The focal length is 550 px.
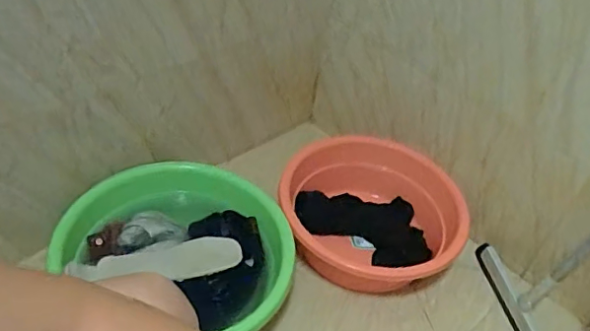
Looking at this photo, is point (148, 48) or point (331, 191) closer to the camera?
point (148, 48)

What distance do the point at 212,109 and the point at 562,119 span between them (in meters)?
0.623

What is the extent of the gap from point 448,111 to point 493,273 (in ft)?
1.015

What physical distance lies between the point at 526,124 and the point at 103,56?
694mm

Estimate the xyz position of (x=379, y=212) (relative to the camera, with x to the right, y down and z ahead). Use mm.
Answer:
(171, 95, 1114)

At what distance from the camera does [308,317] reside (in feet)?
3.110

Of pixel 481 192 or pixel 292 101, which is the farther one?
pixel 292 101

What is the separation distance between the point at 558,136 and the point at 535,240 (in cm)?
20.3

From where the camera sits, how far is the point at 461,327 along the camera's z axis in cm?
95.4

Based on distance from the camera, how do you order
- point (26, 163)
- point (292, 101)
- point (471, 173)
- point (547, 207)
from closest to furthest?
point (26, 163), point (547, 207), point (471, 173), point (292, 101)

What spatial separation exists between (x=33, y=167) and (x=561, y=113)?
0.838 m

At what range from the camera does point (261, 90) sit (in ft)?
3.530

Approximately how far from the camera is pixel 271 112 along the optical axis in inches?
45.14

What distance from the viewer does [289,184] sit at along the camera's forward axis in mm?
1083

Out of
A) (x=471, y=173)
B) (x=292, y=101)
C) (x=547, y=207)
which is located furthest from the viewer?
(x=292, y=101)

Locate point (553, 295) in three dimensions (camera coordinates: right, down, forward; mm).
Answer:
(475, 239, 1010)

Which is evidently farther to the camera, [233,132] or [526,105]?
[233,132]

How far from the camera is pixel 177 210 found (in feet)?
3.186

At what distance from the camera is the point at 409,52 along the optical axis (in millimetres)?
1013

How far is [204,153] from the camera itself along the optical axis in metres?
1.181

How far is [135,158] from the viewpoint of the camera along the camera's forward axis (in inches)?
38.20

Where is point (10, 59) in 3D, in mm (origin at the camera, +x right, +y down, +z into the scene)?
(-386, -144, 744)

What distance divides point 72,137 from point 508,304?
788 millimetres
